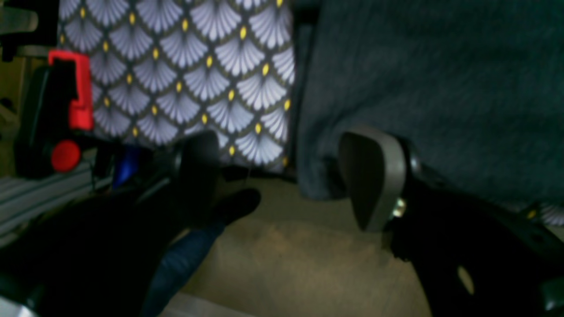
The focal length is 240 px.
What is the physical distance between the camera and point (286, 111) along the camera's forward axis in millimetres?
156

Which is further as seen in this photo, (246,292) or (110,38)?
(246,292)

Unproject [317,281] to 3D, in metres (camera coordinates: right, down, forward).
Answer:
(0.139, 0.551, 1.094)

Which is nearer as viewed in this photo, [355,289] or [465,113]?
[465,113]

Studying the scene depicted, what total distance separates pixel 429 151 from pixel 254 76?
117mm

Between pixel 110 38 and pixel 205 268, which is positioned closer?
pixel 110 38

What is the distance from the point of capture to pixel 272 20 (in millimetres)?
143

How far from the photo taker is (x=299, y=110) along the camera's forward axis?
0.150 m

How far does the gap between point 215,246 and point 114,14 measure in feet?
3.787

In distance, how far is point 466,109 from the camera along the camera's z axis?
0.439ft

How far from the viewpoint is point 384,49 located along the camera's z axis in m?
0.136

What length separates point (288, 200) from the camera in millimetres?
1031

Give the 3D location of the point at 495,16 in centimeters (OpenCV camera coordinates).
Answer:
(10.7, -7.4, 12.1)

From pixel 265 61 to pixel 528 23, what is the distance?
0.460ft

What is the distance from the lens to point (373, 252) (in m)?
1.008

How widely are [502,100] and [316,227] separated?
0.964 m

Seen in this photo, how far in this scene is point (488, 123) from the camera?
0.133m

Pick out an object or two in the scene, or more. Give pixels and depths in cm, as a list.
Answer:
- T-shirt (432, 88): 13.5 cm
- red clamp (83, 94): 17.3 cm
- tablecloth (186, 74): 16.3 cm
